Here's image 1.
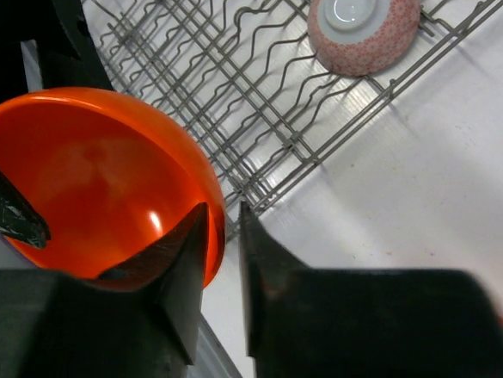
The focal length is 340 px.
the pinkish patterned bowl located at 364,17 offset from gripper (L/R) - Right: 12.6 centimeters.
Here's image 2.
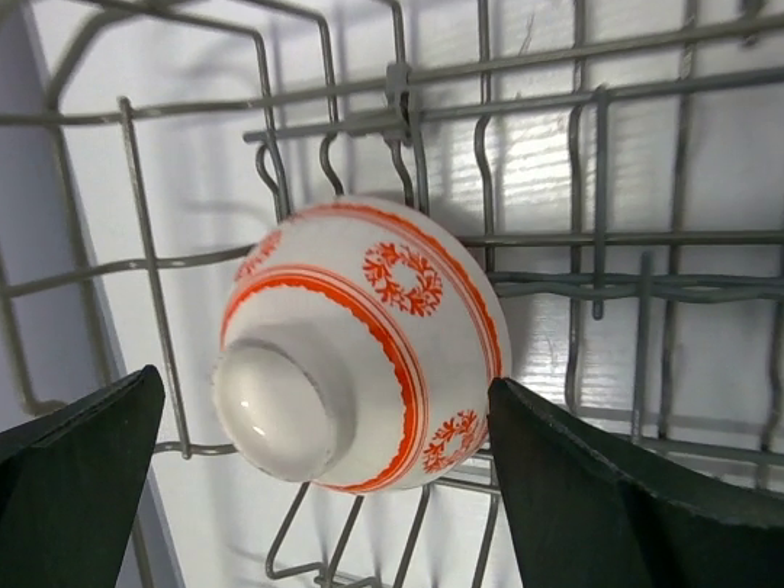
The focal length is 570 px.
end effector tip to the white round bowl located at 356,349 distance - 2.4 centimeters.
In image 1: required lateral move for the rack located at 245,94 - Right.
